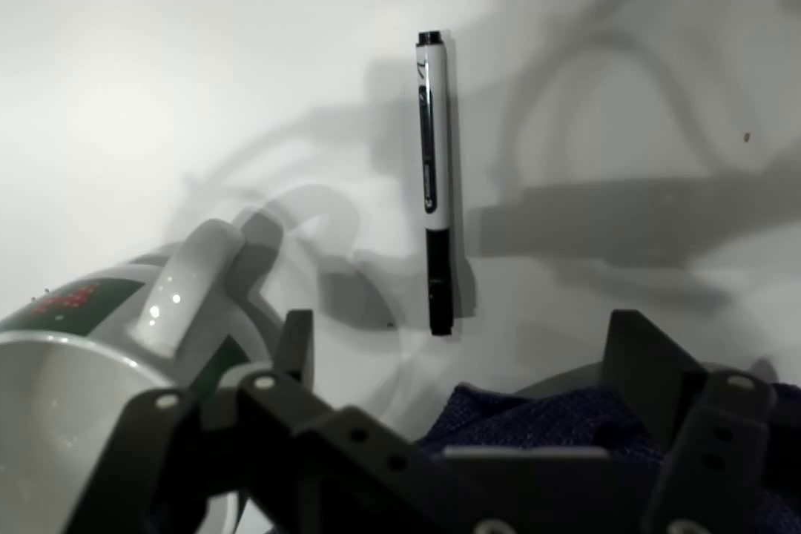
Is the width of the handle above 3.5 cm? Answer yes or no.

No.

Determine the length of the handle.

It's 5 cm long.

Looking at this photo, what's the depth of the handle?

About 18 cm from the camera.

